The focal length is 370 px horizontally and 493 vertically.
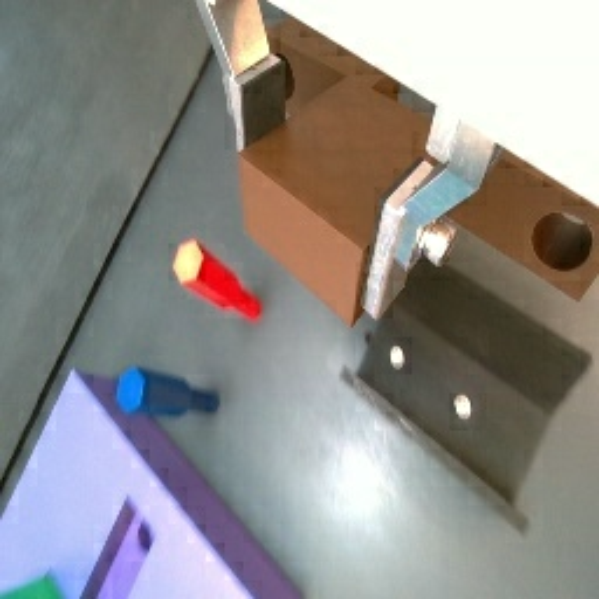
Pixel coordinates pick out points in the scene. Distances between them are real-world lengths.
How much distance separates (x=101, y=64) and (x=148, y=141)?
0.218 feet

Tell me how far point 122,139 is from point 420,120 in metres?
0.318

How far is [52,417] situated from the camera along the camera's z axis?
0.310m

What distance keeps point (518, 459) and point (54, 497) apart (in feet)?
1.139

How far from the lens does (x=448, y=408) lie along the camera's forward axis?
256 mm

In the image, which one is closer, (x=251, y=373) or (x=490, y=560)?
(x=490, y=560)

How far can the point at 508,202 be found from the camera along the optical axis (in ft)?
0.534

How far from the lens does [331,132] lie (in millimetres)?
167

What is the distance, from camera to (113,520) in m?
0.272

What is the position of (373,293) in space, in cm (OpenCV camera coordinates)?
(2.9, -0.2, 13.2)

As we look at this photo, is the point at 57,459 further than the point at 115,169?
No

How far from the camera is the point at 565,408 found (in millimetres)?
240

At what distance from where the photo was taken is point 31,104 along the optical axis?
341 millimetres

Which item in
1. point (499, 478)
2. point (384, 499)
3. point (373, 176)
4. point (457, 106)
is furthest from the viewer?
point (384, 499)

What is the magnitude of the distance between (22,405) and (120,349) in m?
0.117

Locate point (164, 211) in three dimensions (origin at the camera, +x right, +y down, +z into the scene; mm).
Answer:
(-133, -71, 383)

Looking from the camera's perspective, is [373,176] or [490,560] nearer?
[373,176]

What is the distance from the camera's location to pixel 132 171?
0.384m

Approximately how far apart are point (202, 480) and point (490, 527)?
0.216 metres

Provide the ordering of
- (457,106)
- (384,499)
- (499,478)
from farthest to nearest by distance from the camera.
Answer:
(384,499)
(499,478)
(457,106)

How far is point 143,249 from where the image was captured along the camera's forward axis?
0.383 metres

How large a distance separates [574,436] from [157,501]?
0.934 ft

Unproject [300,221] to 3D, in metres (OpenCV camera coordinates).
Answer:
(0.003, -0.024, 0.144)
